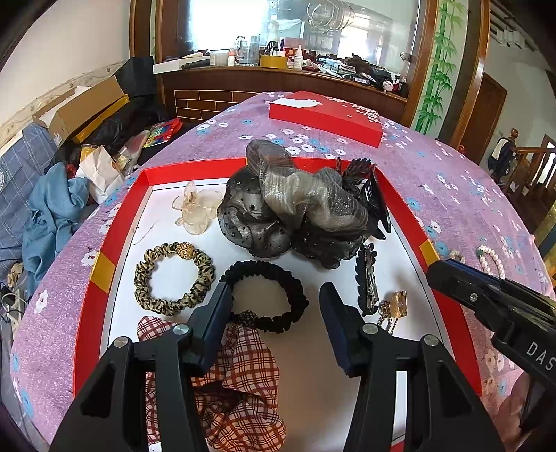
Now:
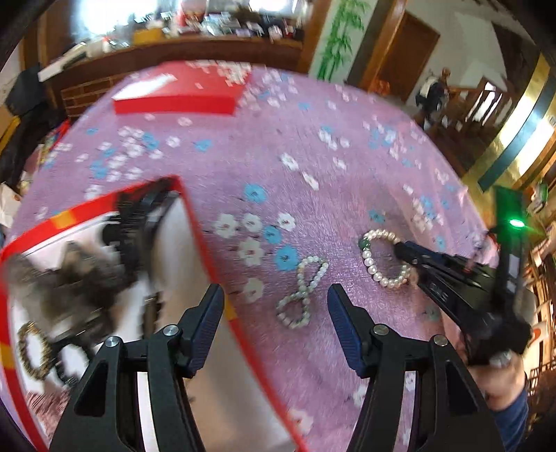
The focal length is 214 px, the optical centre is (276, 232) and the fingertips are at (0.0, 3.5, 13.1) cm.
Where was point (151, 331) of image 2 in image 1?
[370, 270]
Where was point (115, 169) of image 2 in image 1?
[296, 155]
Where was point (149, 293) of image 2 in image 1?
[364, 244]
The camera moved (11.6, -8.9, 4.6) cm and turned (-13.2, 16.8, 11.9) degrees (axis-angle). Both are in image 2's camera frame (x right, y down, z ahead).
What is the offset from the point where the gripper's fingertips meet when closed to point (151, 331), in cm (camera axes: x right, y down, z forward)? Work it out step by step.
Same point in image 1: (370, 270)
Lens distortion: too large to triangulate
Estimated depth ~ 12.4 cm
Right of the camera ~ -9.1 cm
Down from the camera ~ 7.2 cm
From the fingertips = (right, down, depth) - fingertips = (-9.1, 7.2, 12.4) - (0.0, 3.5, 13.1) = (-9.1, 3.7, -0.7) cm
Is that point where the fingertips would close? no
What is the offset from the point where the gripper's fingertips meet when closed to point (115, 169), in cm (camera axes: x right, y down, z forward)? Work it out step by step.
Same point in image 1: (296, 155)
Lens distortion: too large to triangulate
Estimated depth ~ 20.5 cm
Right of the camera ~ -20.4 cm
Down from the camera ~ -7.9 cm
From the fingertips = (right, down, depth) - fingertips = (-20.4, -7.9, 20.5) - (0.0, 3.5, 13.1) = (-20.4, -11.4, 7.4) cm
Is that point where the fingertips would close? no
